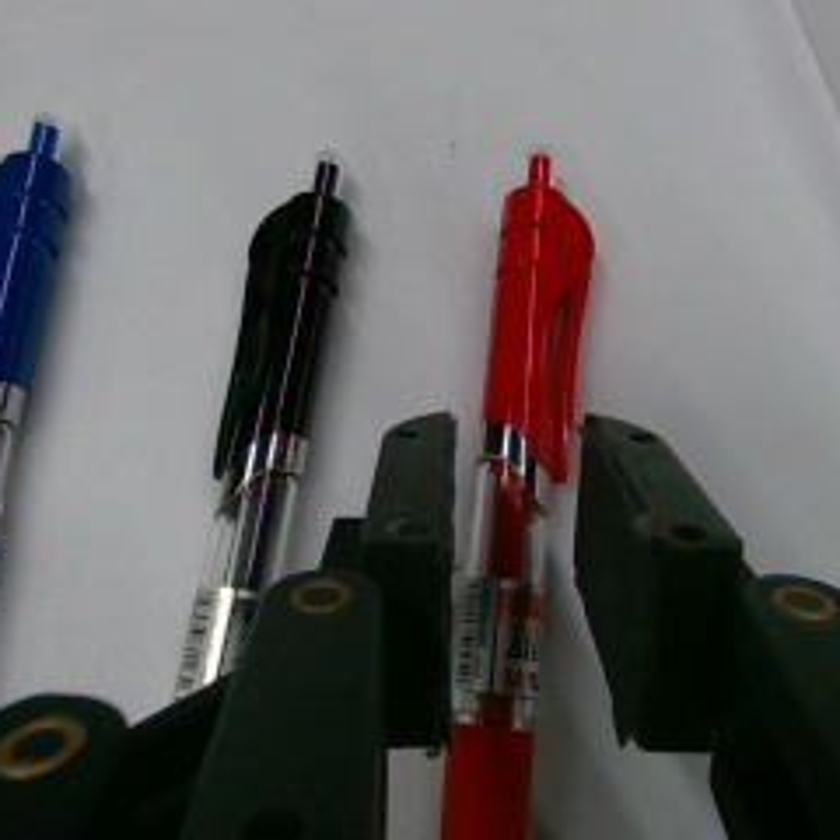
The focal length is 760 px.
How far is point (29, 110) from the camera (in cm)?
14.8
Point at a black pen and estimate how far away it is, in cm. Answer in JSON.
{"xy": [299, 253], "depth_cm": 12.7}
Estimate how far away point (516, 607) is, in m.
0.107
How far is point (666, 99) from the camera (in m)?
0.148
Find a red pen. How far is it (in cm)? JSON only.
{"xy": [547, 246], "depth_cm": 12.8}
